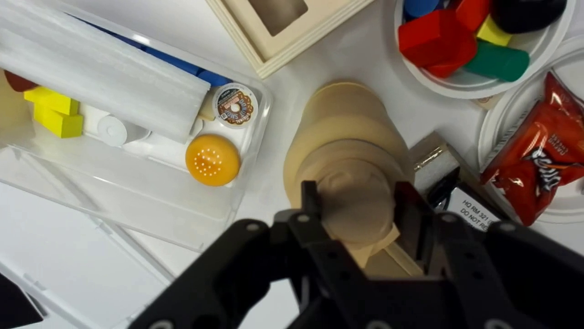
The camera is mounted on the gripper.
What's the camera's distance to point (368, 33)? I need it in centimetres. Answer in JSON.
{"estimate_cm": 37.6}
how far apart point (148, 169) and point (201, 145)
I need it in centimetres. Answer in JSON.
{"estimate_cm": 9.0}
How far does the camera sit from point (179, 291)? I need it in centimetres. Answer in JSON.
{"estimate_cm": 8.9}
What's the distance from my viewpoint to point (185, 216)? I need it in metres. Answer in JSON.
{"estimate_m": 0.408}
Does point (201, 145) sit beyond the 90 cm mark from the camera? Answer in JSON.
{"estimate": false}
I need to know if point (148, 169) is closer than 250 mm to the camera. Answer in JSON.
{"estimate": false}
